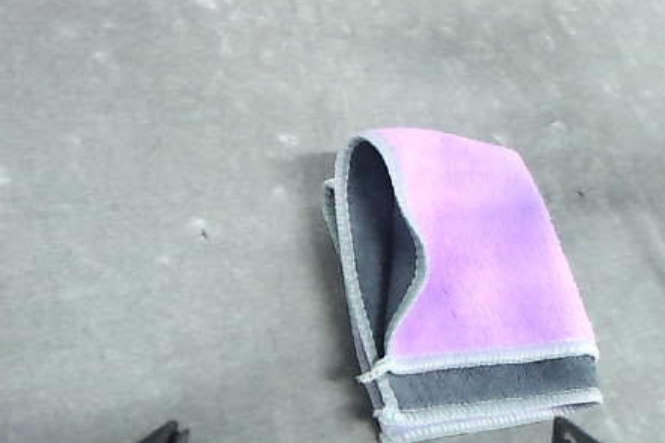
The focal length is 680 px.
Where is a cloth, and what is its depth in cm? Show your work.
Pixel: (473, 335)
Edge pixels: (429, 130), (491, 429)
Span in pixels = √((491 − 429)² + (429 − 130)²) = 305 px
Physical span ≈ 13.8 cm
Distance from the camera = focal length × physical span ÷ span in pixels = 680 × 13.8 ÷ 305 = 30.8 cm
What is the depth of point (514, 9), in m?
0.449
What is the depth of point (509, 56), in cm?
42.4
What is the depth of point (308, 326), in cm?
28.8
